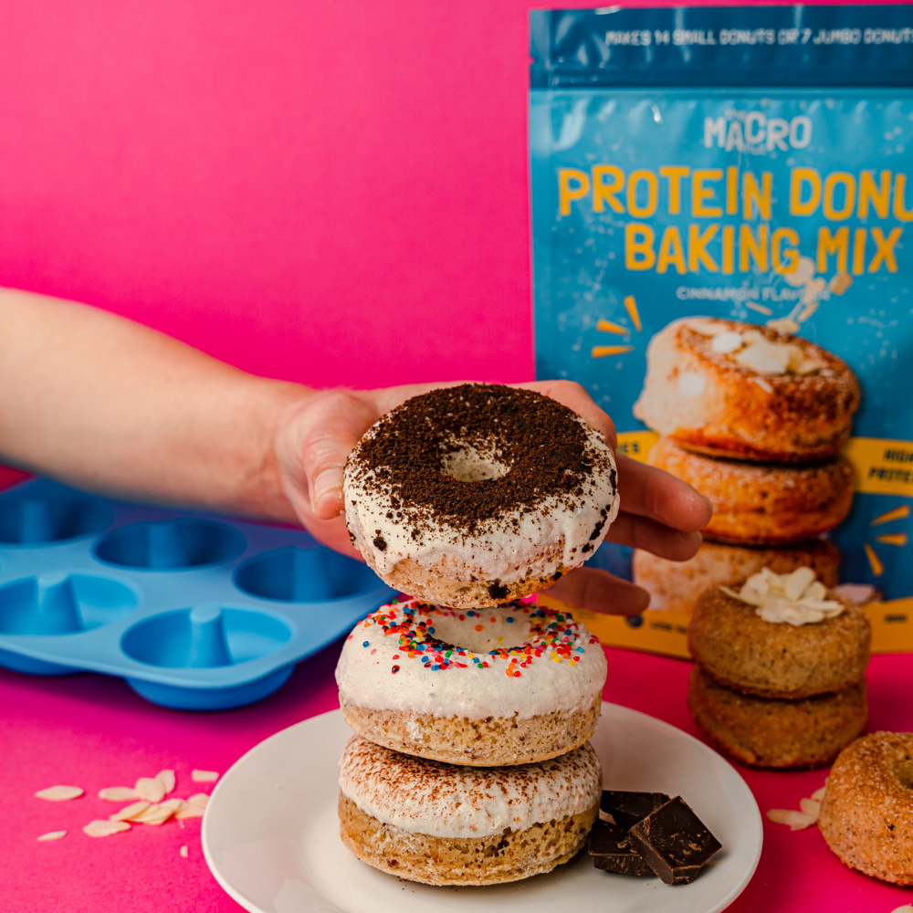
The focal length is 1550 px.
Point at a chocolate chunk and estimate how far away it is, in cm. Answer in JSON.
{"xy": [674, 842], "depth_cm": 47.3}
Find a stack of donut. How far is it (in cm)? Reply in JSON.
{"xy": [478, 651], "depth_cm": 50.7}
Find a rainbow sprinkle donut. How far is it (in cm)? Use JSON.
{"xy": [471, 681], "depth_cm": 46.9}
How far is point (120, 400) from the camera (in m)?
0.710
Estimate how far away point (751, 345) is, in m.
0.610
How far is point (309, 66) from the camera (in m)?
0.758
